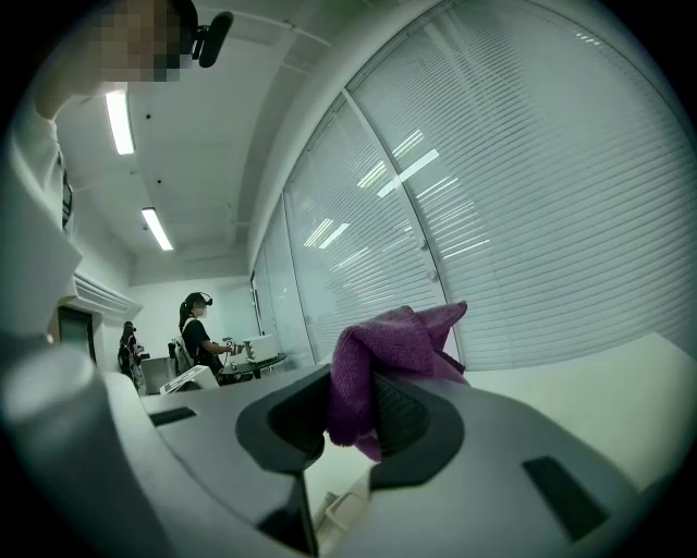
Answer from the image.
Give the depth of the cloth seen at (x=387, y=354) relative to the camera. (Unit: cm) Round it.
~9 cm
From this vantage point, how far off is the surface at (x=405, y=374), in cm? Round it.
~8 cm
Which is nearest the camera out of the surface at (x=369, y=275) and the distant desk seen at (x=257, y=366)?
the surface at (x=369, y=275)
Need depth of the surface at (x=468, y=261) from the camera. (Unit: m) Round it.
~0.42 m
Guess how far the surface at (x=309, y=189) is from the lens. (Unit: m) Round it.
~1.14 m
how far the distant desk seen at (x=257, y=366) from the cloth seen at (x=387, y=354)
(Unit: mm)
~1951 mm
